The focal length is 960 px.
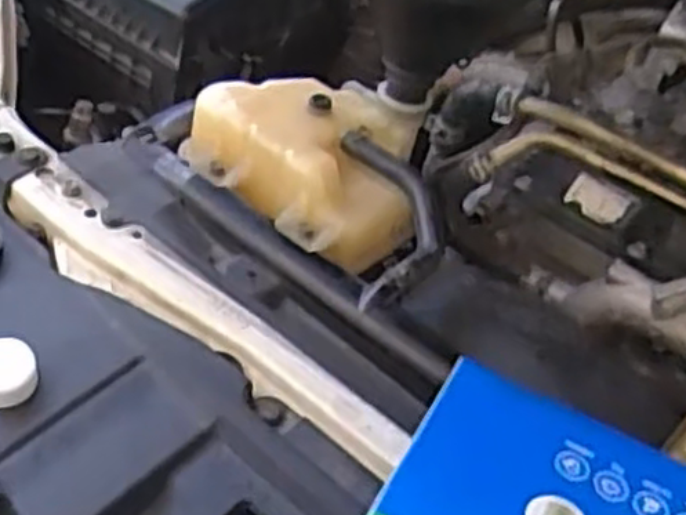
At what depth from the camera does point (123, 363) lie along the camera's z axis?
59.4 cm

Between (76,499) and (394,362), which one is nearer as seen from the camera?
(76,499)

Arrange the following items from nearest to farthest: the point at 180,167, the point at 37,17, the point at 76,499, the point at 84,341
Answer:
1. the point at 76,499
2. the point at 84,341
3. the point at 180,167
4. the point at 37,17

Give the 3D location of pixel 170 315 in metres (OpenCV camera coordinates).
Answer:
(-0.114, 0.038, 0.634)

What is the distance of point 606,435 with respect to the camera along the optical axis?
533 mm

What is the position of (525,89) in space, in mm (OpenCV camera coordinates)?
(153, -145, 848)

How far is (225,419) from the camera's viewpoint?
58.5cm

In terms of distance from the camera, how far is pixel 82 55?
961 millimetres

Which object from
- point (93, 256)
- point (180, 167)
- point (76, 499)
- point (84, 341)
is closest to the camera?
point (76, 499)

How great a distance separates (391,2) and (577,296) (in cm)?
26.5

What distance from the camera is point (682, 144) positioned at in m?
0.882

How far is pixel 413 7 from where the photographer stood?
0.688 m

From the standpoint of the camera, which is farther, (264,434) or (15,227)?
(15,227)

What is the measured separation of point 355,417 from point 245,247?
0.156 meters

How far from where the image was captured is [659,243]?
794 mm

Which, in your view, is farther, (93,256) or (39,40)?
(39,40)

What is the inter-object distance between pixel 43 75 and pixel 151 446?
0.580m

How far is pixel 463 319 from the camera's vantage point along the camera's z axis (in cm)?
69.7

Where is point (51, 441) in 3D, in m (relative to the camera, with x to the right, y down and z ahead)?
(-0.169, 0.107, 0.553)

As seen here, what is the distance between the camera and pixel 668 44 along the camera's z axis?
37.96 inches

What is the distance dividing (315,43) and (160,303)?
436 mm

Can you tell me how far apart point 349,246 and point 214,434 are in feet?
0.647

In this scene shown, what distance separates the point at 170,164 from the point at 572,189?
0.327 metres
